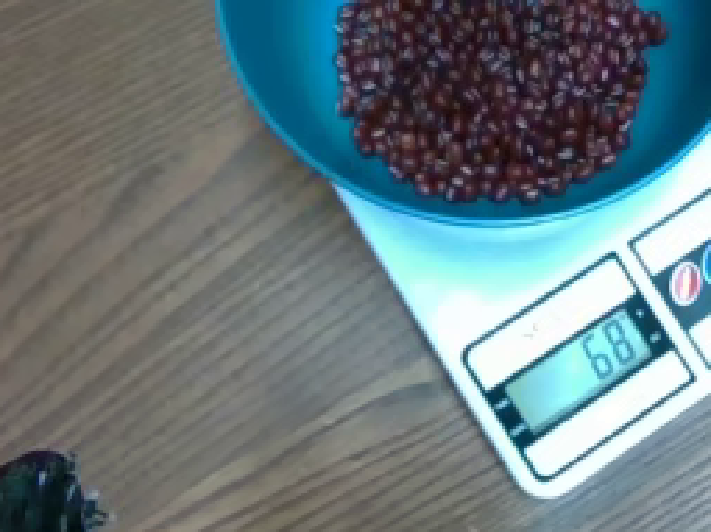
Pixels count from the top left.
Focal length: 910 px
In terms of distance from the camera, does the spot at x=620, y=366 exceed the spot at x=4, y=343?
No
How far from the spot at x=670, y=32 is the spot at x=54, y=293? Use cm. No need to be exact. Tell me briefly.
I'd say 25 centimetres.
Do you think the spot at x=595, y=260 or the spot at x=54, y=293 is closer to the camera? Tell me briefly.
The spot at x=595, y=260 is closer to the camera.
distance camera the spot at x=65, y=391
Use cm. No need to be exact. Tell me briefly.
It's roughly 37 centimetres from the lens.
